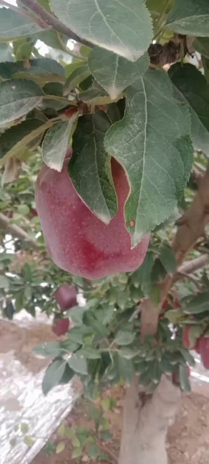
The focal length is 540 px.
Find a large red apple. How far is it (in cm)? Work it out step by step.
Pixel: (85, 228)
Endpoints: (38, 175), (126, 270)
Apparent span = √((126 - 38)² + (270 - 175)²) = 129 px
Actual span ≈ 9.1 cm
Depth = focal length · actual span / apparent span = 540 · 9.1 / 129 = 38.1 cm
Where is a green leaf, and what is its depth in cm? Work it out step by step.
Pixel: (152, 150)
Endpoints: (135, 245), (154, 69)
Apparent span = √((154 - 135)² + (245 - 69)²) = 177 px
Actual span ≈ 9.4 cm
Depth = focal length · actual span / apparent span = 540 · 9.4 / 177 = 28.7 cm
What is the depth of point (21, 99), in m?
0.321
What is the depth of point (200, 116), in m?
0.340
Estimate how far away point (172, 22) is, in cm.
30.9
